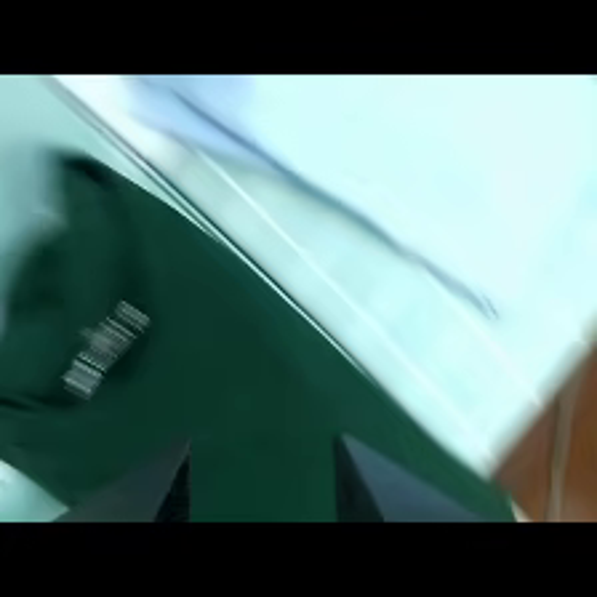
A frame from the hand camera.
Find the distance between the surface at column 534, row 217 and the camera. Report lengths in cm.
45.4
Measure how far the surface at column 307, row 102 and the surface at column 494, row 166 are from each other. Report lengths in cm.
14.7
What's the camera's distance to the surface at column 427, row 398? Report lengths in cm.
44.8
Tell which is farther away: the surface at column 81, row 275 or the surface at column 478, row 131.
surface at column 478, row 131
